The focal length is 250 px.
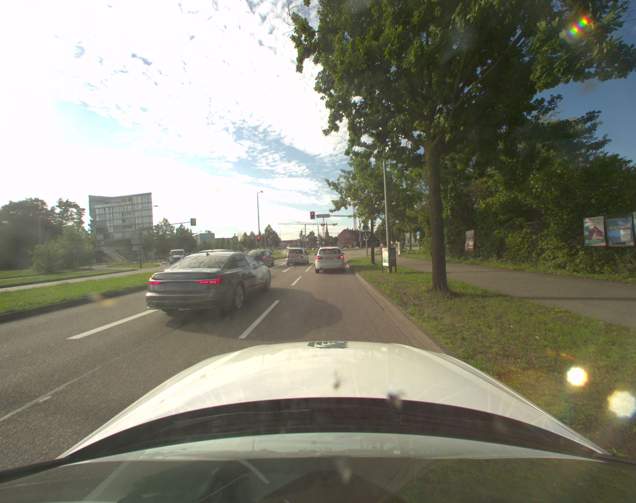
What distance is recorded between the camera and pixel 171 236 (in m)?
78.9

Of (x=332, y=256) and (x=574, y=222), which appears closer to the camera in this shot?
(x=574, y=222)

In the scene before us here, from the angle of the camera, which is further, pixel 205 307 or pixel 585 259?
pixel 585 259

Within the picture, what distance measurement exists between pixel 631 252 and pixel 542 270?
7.80ft

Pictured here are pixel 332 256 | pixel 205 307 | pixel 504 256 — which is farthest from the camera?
pixel 332 256

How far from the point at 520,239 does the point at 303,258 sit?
1515 cm

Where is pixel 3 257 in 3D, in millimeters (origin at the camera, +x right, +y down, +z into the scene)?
(-61311, 1184, 49709)

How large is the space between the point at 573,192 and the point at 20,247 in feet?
276

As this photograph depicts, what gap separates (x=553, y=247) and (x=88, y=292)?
15839 mm

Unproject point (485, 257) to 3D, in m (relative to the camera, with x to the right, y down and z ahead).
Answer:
(8.62, 0.31, 12.45)

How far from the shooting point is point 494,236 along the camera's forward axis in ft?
37.6

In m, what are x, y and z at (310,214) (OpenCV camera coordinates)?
(-1.00, -4.68, 31.70)

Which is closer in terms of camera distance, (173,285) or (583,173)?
(173,285)

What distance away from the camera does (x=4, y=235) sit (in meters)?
50.8

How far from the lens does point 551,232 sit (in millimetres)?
8135

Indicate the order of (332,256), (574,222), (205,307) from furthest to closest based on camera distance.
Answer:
1. (332,256)
2. (574,222)
3. (205,307)

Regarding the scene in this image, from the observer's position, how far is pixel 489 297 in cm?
583

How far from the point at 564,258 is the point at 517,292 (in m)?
3.53

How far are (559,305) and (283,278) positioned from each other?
1013cm

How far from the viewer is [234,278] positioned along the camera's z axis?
5902 mm

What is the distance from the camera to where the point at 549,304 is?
483cm

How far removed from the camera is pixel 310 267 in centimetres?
1858

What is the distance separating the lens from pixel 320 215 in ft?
105
